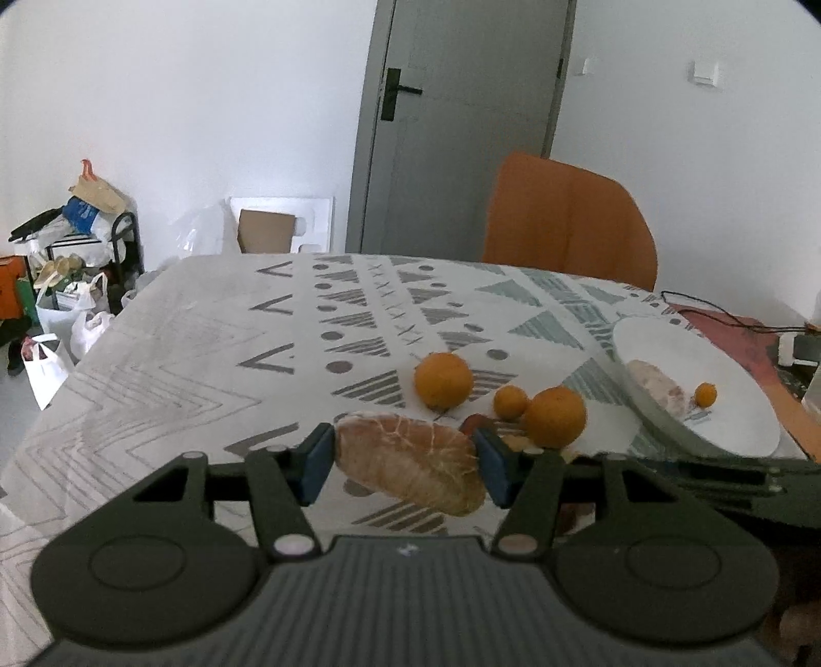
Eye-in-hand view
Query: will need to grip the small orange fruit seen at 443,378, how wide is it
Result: 3.7 cm.
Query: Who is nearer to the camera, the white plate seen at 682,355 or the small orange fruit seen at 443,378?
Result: The small orange fruit.
